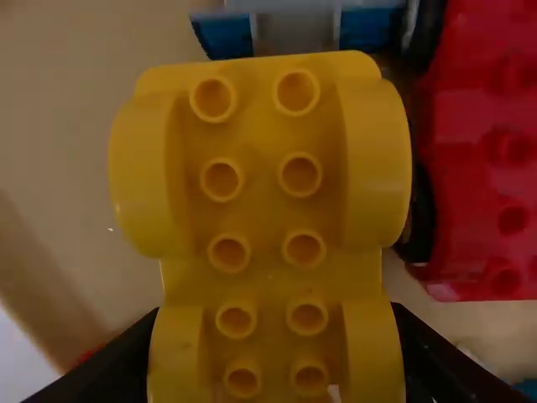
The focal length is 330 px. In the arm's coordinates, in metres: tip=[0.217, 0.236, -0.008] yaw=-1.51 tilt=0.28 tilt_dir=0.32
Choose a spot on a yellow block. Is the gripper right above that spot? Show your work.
Yellow block: pixel (260, 171)
Going straight down, the gripper lands at: (277, 323)
Gap right in the image ≈ -0.001 m
Gap up in the image ≈ 0.046 m
Image right, in the arm's axes = (cos(yaw), sin(yaw)) = (cos(-1.51), sin(-1.51)) = (0.061, -0.998)
Image up, in the arm's axes = (-sin(yaw), cos(yaw)) = (0.998, 0.061)
Move = gap right × image right + gap up × image up = -0.001 × (0.061, -0.998) + 0.046 × (0.998, 0.061) = (0.046, 0.004) m
New position = tip + move = (0.217, 0.236) + (0.046, 0.004) = (0.263, 0.240) m
Distance to move = √(0.046² + 0.004²) = 0.046 m
Lined up (within 0.02 m)? 0.046 ≥ 0.02, so no
